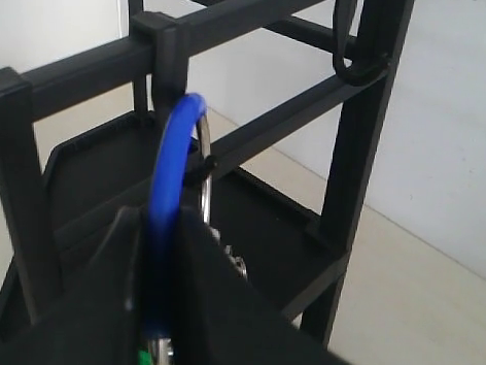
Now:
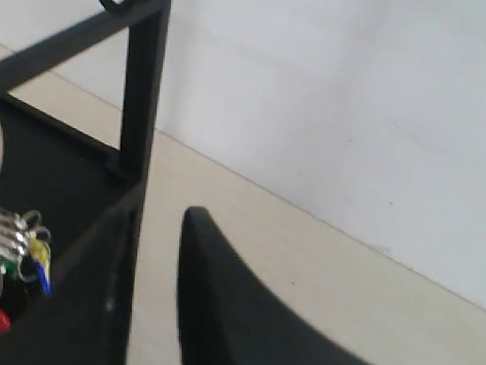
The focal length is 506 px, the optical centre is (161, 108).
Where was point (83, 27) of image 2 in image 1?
[314, 95]
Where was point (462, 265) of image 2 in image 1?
out of view
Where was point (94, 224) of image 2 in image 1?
[297, 294]
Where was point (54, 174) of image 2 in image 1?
[250, 235]
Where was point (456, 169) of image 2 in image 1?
out of view
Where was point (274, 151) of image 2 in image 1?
[485, 228]
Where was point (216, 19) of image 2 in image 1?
[415, 78]
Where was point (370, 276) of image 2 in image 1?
out of view
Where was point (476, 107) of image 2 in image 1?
out of view
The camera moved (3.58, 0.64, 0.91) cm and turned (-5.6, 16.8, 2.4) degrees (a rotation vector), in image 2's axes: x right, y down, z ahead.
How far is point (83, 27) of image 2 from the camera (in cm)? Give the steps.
Same point in image 1: (314, 95)
Lens distortion: small
Without the rotation = (314, 95) rotated by (5.6, -16.8, -2.4) degrees = (160, 43)
Disparity in x = 160 - 83 = 77 px
Pixels from centre = 160 - 161 = -1 px
Depth = (focal length × move right - pixels from centre × move ahead) / disparity = (506 × 3.58 - (-1) × 0.91) / 77 = (1811.48 - (-0.91)) / 77 = 1812.39 / 77 = 23.5 cm
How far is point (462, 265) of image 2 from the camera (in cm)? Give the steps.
Same point in image 1: out of view, so can't triangulate
Depth ≈ 52.2 cm
